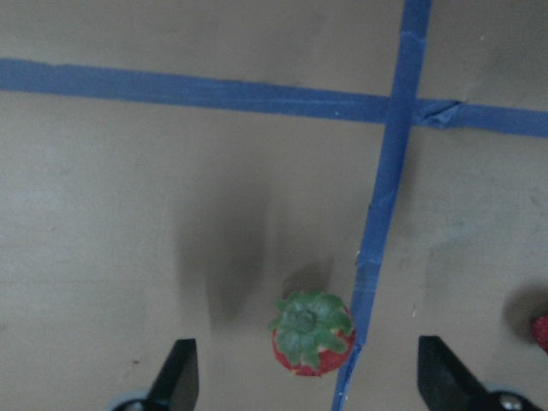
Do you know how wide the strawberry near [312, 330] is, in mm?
31 mm
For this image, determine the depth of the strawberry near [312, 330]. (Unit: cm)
I'd say 14.3 cm.
